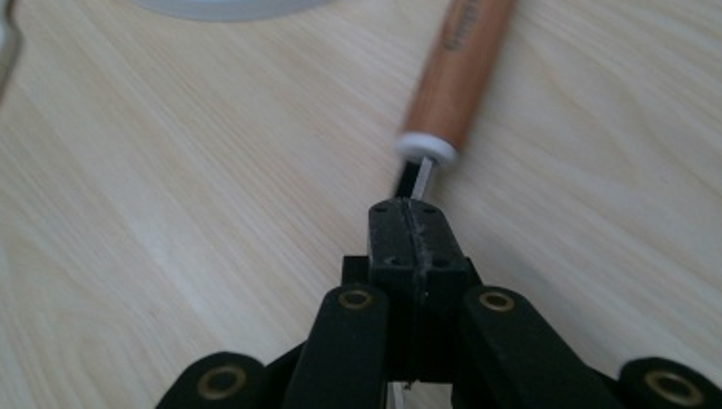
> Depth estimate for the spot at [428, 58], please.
14.5 centimeters
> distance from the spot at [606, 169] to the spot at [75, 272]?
18.6 centimeters
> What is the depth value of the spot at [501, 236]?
13.3 centimeters
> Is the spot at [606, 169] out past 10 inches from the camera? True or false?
false
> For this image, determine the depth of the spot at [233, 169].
15.2 centimeters
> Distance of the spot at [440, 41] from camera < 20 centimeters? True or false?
true
